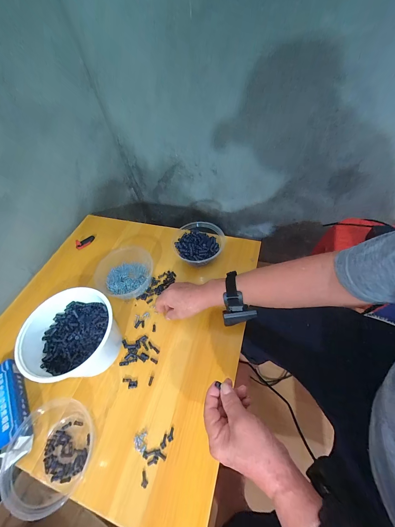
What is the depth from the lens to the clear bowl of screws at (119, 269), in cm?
54.2
